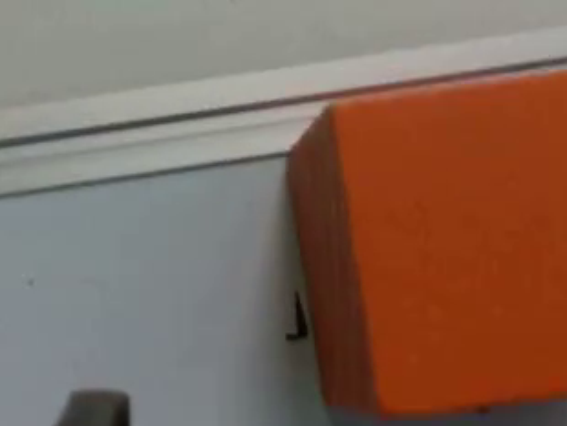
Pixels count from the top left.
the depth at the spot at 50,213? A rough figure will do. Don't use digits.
Twenty-two centimetres.
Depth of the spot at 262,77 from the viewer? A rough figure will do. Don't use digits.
Twenty-three centimetres.
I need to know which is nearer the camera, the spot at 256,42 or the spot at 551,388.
The spot at 551,388.
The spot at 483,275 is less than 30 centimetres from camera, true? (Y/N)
Y.
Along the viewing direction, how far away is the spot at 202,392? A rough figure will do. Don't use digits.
Twenty-two centimetres.
